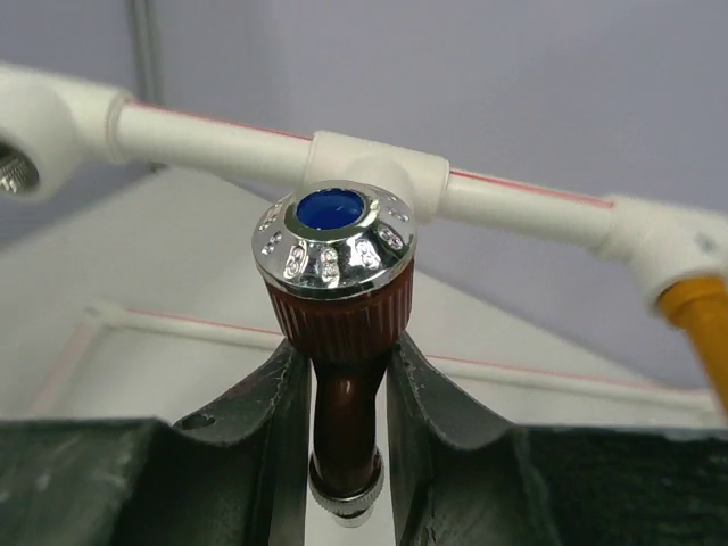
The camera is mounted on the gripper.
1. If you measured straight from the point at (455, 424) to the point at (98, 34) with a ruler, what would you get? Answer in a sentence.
A string stretched from the point at (455, 424) to the point at (98, 34) would measure 859 millimetres.
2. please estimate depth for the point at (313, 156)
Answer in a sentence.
In this image, the depth of the point at (313, 156) is roughly 201 millimetres.
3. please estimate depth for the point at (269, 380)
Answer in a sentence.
From the look of it, the point at (269, 380) is 97 millimetres from the camera.
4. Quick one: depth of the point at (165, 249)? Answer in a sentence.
The point at (165, 249) lies at roughly 686 millimetres from the camera.
